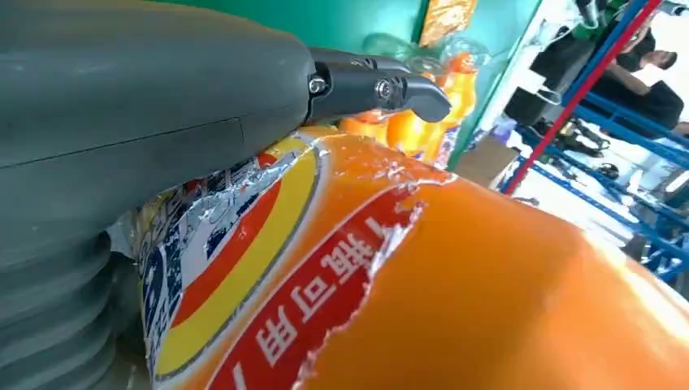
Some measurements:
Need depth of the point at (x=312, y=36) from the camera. 12.2 in
